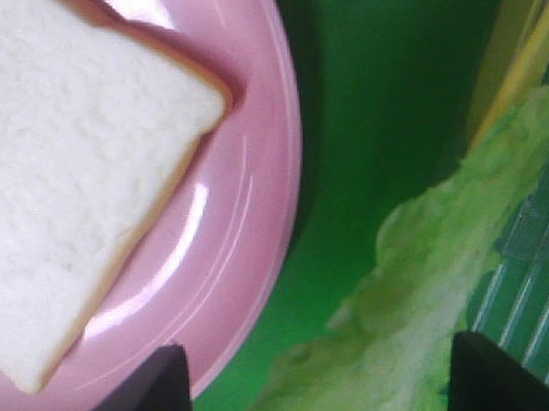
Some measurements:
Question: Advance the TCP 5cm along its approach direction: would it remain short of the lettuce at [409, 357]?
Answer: No.

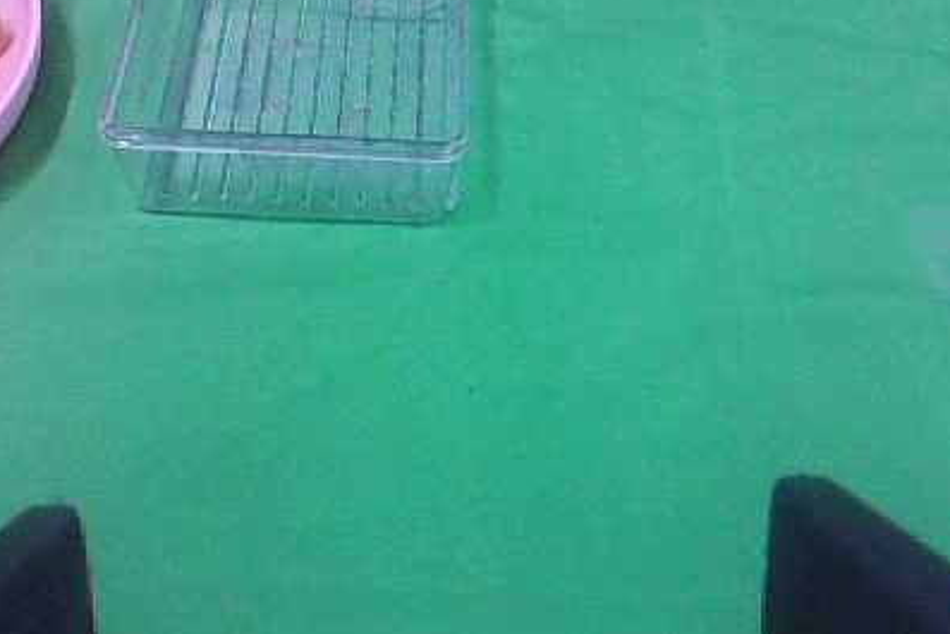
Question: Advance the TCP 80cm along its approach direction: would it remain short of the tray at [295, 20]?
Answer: No.

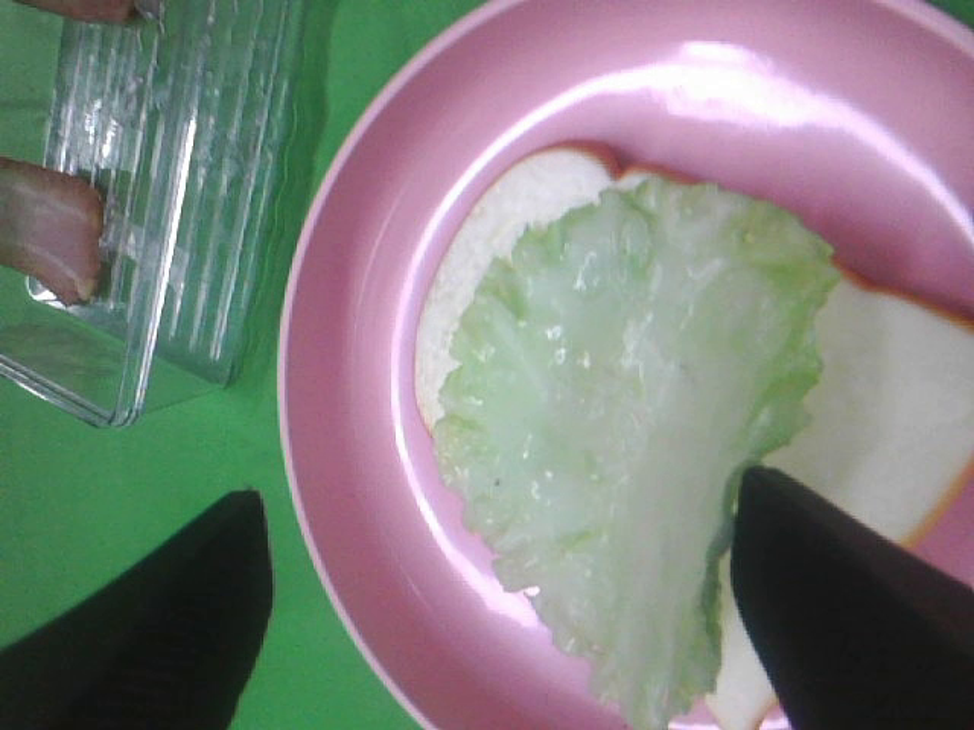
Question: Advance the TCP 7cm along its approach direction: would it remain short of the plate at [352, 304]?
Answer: Yes.

